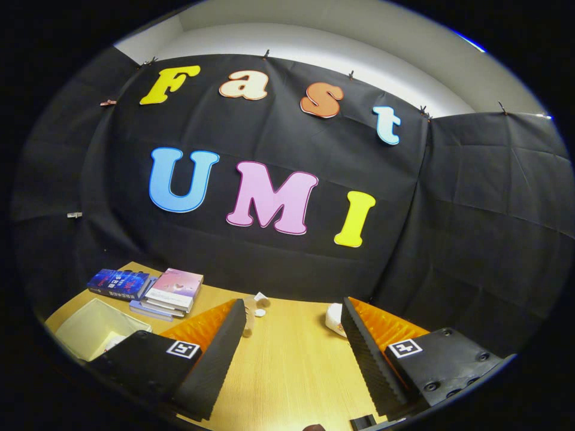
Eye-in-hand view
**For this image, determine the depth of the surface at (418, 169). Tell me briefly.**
About 75.2 cm from the camera.

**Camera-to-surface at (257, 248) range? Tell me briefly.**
Maybe 70.4 cm.

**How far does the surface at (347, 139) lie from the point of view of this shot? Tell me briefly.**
Estimated at 68.9 cm.

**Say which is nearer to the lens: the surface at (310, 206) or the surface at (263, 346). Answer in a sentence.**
That would be the surface at (263, 346).

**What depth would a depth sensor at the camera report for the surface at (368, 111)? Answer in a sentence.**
It's roughly 68.2 cm from the lens.

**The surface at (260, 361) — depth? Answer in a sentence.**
The camera is 31.9 cm from the surface at (260, 361).

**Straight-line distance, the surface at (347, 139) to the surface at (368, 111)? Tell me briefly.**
Around 20.5 cm.

